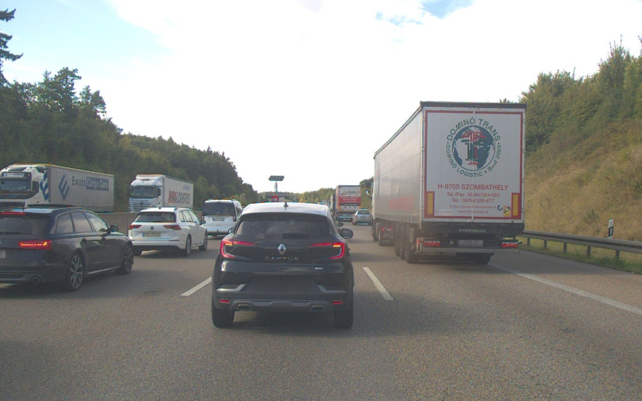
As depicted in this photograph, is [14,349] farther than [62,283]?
No

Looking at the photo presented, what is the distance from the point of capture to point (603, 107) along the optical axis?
165 feet

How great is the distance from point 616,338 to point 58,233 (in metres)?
8.53

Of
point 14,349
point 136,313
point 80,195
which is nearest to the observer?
point 14,349

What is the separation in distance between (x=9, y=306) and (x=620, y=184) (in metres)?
30.1

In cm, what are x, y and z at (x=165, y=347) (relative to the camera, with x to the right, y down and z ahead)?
(-173, 156, 696)

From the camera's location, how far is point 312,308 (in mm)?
7274

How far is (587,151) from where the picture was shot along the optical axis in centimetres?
4348

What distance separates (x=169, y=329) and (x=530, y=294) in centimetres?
681

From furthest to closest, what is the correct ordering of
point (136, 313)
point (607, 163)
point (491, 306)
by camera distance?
point (607, 163) → point (491, 306) → point (136, 313)

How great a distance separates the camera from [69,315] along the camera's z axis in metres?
8.72

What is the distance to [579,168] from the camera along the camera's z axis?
42.1 metres

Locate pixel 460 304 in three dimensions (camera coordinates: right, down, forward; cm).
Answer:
(225, 160, 999)

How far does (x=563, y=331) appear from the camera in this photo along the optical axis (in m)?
7.86

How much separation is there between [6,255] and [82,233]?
1188mm

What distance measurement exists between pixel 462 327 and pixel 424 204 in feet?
22.8

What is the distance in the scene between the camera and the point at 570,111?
5765 centimetres

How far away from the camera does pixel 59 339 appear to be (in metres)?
7.17

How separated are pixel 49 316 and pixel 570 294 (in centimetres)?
871

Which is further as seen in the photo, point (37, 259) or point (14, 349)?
point (37, 259)

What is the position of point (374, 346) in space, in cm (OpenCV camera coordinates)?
(59, 153, 680)

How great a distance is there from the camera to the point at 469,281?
1346 cm

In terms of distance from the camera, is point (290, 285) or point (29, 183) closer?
point (290, 285)
